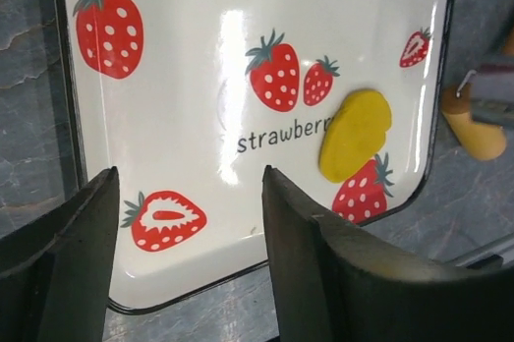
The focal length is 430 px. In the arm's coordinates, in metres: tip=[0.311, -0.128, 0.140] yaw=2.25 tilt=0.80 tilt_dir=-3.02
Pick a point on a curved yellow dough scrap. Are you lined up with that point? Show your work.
Curved yellow dough scrap: at (363, 120)
Going straight down, the gripper lands at: (94, 116)
Error right in the picture: about 0.235 m
Error up in the picture: about -0.027 m
Picture right, in the arm's axes = (cos(yaw), sin(yaw)) = (cos(2.25), sin(2.25)) = (-0.628, 0.778)
Picture up, in the arm's axes = (-sin(yaw), cos(yaw)) = (-0.778, -0.628)
Move = error right * picture right + error up * picture up = 0.235 * (-0.628, 0.778) + (-0.027) * (-0.778, -0.628) = (-0.127, 0.200) m
Goal = tip + move = (0.311, -0.128) + (-0.127, 0.200) = (0.184, 0.072) m
Length of the move = sqrt((-0.127)^2 + 0.200^2) = 0.237 m
Lined up (within 0.02 m)? 0.237 >= 0.02, so no
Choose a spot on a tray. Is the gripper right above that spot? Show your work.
Tray: at (244, 11)
Going straight down, the gripper lands at: (94, 116)
Error right in the picture: about 0.108 m
Error up in the picture: about 0.063 m
Picture right, in the arm's axes = (cos(yaw), sin(yaw)) = (cos(2.25), sin(2.25)) = (-0.628, 0.778)
Picture up, in the arm's axes = (-sin(yaw), cos(yaw)) = (-0.778, -0.628)
Move = error right * picture right + error up * picture up = 0.108 * (-0.628, 0.778) + 0.063 * (-0.778, -0.628) = (-0.117, 0.044) m
Goal = tip + move = (0.311, -0.128) + (-0.117, 0.044) = (0.194, -0.084) m
Length of the move = sqrt((-0.117)^2 + 0.044^2) = 0.125 m
Lined up (within 0.02 m)? 0.125 >= 0.02, so no
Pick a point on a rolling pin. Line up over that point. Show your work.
Rolling pin: at (481, 137)
Going straight down, the gripper lands at: (94, 116)
Error right in the picture: about 0.393 m
Error up in the picture: about -0.058 m
Picture right, in the arm's axes = (cos(yaw), sin(yaw)) = (cos(2.25), sin(2.25)) = (-0.628, 0.778)
Picture up, in the arm's axes = (-sin(yaw), cos(yaw)) = (-0.778, -0.628)
Move = error right * picture right + error up * picture up = 0.393 * (-0.628, 0.778) + (-0.058) * (-0.778, -0.628) = (-0.202, 0.342) m
Goal = tip + move = (0.311, -0.128) + (-0.202, 0.342) = (0.109, 0.214) m
Length of the move = sqrt((-0.202)^2 + 0.342^2) = 0.397 m
Lined up to begin with (within 0.02 m)? 0.397 >= 0.02, so no
